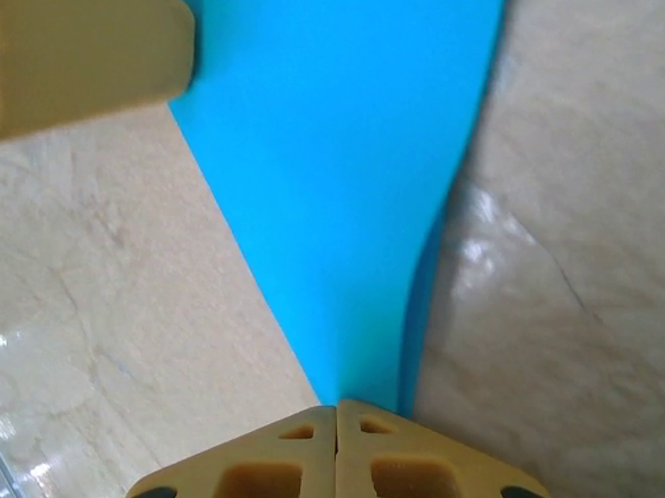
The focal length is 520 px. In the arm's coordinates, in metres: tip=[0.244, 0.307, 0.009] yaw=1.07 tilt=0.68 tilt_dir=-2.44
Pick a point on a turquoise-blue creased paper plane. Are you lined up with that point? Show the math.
Turquoise-blue creased paper plane: at (327, 112)
Spot straight below the gripper: (346, 423)
Gap right in the picture: about -0.003 m
Gap up in the picture: about 0.055 m
Picture right, in the arm's axes = (cos(yaw), sin(yaw)) = (cos(1.07), sin(1.07)) = (0.480, 0.877)
Picture up, in the arm's axes = (-sin(yaw), cos(yaw)) = (-0.877, 0.480)
Move = gap right * picture right + gap up * picture up = -0.003 * (0.480, 0.877) + 0.055 * (-0.877, 0.480) = (-0.050, 0.024) m
Goal = tip + move = (0.244, 0.307) + (-0.050, 0.024) = (0.194, 0.331) m
Length of the move = sqrt((-0.050)^2 + 0.024^2) = 0.055 m
Lined up (within 0.02 m)? 0.055 >= 0.02, so no
